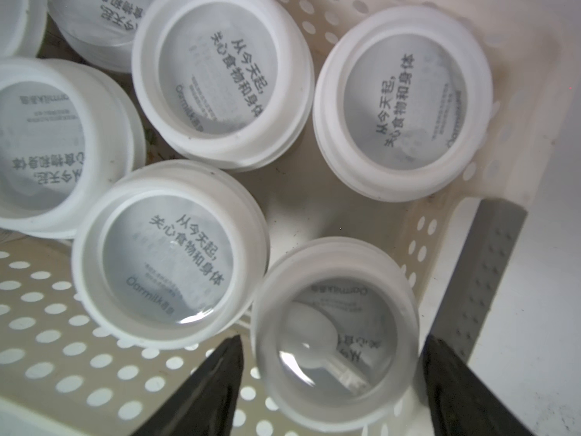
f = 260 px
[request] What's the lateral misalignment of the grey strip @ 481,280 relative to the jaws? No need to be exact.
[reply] right 6 centimeters
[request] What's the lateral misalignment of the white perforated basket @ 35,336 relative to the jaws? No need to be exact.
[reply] left 15 centimeters
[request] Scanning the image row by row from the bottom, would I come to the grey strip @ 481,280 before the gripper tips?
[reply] no
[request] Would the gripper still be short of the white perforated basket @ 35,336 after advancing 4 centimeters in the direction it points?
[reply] no
